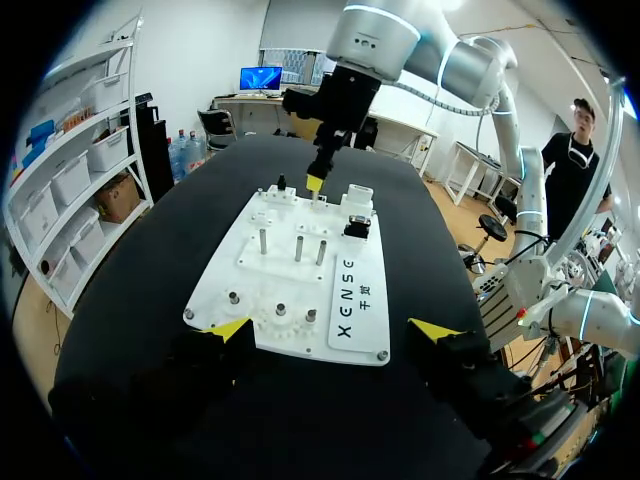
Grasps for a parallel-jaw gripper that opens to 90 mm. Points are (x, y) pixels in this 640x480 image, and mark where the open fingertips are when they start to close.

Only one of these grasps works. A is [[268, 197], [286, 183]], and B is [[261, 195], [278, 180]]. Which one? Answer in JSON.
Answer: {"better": "A", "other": "slips"}

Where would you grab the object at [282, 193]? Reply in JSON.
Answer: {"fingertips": [[265, 187], [299, 193]]}

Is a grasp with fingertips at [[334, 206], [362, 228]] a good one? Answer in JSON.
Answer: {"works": false, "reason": "finger_hits_object"}

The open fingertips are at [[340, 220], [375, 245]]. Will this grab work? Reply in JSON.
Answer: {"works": true}

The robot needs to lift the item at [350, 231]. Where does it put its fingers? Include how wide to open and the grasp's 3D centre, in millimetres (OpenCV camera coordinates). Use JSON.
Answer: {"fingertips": [[338, 229], [371, 234]], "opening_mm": 57, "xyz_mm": [42, -20, 346]}

